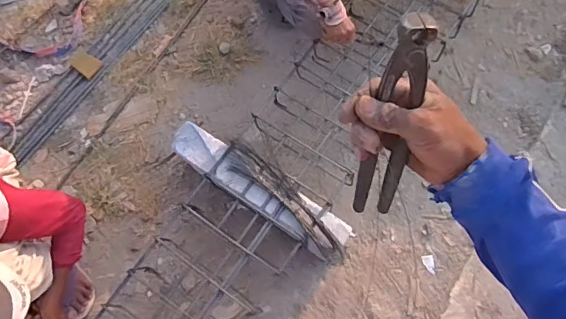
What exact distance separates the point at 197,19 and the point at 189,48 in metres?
0.132

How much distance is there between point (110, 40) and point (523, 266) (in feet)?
5.413

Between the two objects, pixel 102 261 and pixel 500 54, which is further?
pixel 500 54

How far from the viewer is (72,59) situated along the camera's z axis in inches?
64.79

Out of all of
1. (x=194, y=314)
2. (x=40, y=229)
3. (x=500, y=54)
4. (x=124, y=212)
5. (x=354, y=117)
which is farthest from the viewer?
(x=500, y=54)

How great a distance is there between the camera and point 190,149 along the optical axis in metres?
1.349

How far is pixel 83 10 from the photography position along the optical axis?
5.674 feet

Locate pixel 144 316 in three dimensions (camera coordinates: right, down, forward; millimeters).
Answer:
(-408, 460, 1345)

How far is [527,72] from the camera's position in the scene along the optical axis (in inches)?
62.83

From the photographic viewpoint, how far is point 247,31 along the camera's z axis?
1.678m

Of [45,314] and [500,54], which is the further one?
[500,54]

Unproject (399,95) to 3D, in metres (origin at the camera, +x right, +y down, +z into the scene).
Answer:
(0.096, -0.053, 0.373)

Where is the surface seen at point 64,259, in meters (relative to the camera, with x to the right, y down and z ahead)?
(-0.575, 0.262, 1.196)

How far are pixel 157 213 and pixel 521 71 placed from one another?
135.1cm

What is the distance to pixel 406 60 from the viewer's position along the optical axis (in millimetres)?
336

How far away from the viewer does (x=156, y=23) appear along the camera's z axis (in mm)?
1706

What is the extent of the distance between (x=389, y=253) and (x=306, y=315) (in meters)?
0.316

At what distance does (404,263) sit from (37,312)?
1028 millimetres

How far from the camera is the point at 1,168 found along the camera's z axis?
119.0 cm

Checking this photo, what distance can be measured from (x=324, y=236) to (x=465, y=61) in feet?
2.928

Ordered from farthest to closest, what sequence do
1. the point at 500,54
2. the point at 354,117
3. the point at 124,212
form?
the point at 500,54 > the point at 124,212 > the point at 354,117

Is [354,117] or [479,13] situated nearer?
[354,117]

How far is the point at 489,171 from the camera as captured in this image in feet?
1.225
